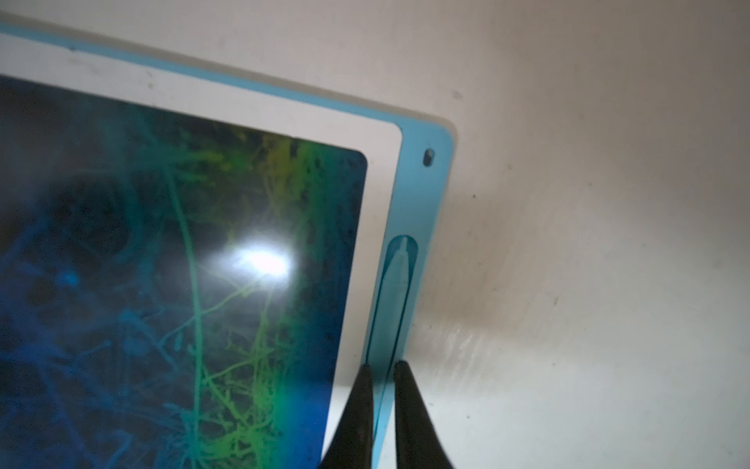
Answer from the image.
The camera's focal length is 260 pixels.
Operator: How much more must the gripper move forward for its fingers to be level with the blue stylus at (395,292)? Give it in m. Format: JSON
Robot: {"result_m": 0.015}
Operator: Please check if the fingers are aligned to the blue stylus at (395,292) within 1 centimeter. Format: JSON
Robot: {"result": false}
